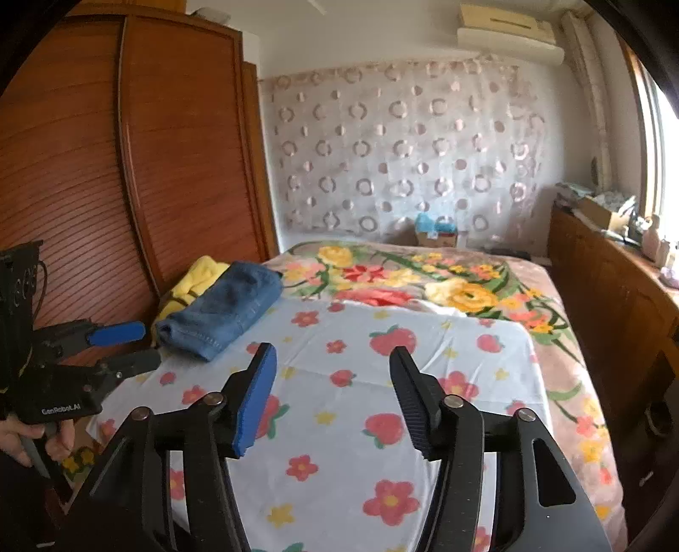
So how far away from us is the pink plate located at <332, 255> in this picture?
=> I can't find the pink plate in this picture.
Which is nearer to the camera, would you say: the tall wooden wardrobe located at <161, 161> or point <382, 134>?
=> Going with the tall wooden wardrobe located at <161, 161>.
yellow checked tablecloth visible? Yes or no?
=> no
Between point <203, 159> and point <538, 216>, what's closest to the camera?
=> That would be point <203, 159>.
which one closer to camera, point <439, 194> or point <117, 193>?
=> Going with point <117, 193>.
